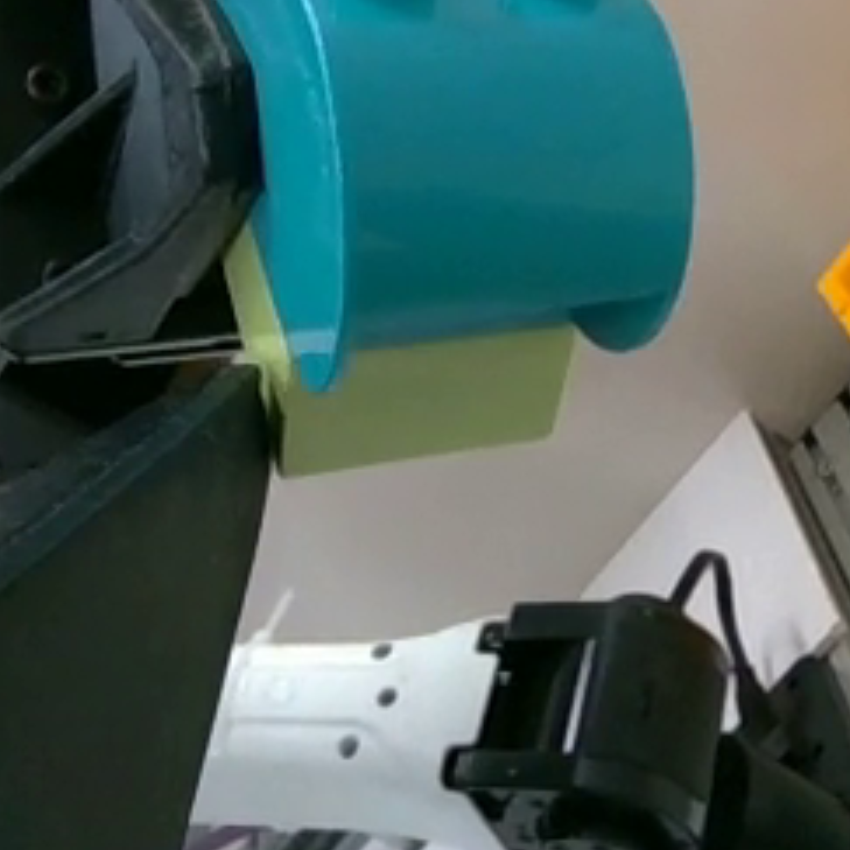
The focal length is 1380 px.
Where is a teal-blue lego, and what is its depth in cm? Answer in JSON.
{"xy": [466, 71], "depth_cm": 11.3}
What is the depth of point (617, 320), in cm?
12.5
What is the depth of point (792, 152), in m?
0.706
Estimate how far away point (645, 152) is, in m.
0.116
